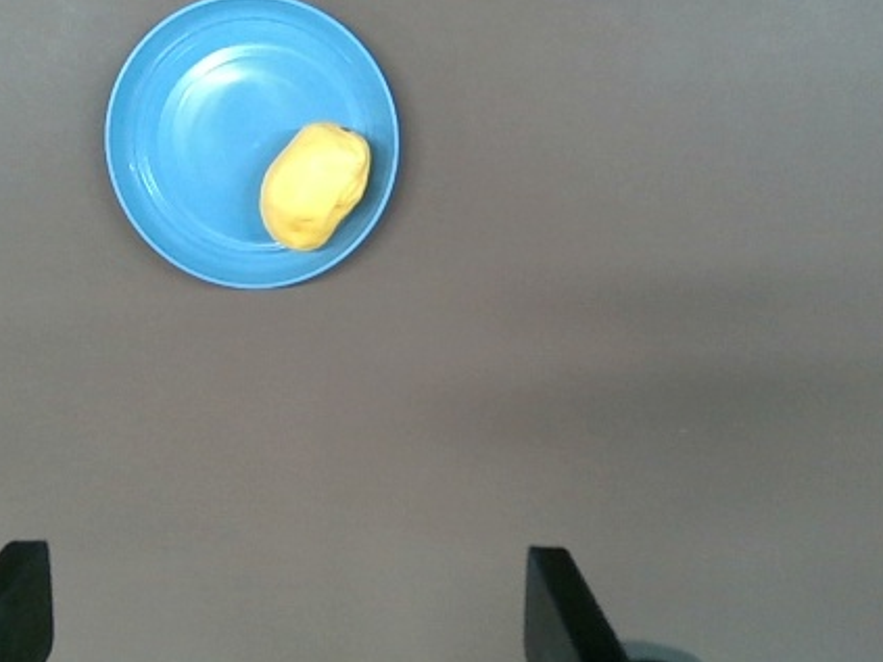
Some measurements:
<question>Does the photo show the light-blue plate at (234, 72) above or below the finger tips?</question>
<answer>In the photo, the light-blue plate at (234, 72) is above the finger tips.</answer>
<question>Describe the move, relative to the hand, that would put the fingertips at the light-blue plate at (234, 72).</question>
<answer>The fingertips need to go 6.4 centimeters to the left, 14.8 centimeters up and 41.3 centimeters forward.</answer>
